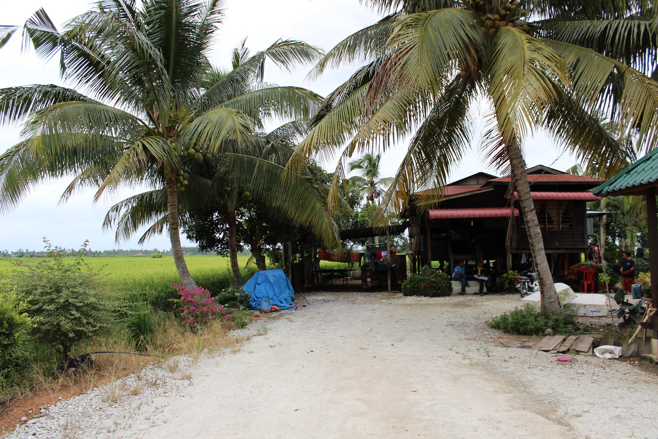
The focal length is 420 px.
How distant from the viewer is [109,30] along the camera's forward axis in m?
7.77

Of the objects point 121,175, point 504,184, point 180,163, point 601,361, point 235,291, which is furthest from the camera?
point 504,184

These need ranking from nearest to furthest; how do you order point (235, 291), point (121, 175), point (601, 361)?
1. point (601, 361)
2. point (121, 175)
3. point (235, 291)

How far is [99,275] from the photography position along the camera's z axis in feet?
21.2

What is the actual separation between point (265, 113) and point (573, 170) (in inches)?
782

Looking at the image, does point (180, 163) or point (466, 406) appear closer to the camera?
point (466, 406)

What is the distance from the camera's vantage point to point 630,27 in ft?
21.6

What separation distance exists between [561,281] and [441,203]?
4.77 metres

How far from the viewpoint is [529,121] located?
5.20m

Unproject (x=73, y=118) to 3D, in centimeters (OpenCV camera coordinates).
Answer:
(-446, -177, 733)

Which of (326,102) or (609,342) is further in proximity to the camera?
(326,102)

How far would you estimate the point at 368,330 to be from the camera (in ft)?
28.6

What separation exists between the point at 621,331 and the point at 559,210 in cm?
807

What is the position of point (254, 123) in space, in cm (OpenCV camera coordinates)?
(-179, -233, 1016)

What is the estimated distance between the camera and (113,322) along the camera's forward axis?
6195mm

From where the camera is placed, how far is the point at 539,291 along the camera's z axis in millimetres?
8336

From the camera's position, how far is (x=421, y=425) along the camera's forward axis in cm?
390

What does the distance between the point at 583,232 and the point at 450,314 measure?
7.07 metres

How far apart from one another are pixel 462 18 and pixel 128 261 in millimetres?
24343

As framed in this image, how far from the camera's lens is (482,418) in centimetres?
399

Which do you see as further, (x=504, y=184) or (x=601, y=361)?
(x=504, y=184)

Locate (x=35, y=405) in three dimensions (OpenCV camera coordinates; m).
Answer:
(-3.32, 2.10, 4.74)

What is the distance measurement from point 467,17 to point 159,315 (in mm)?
8457
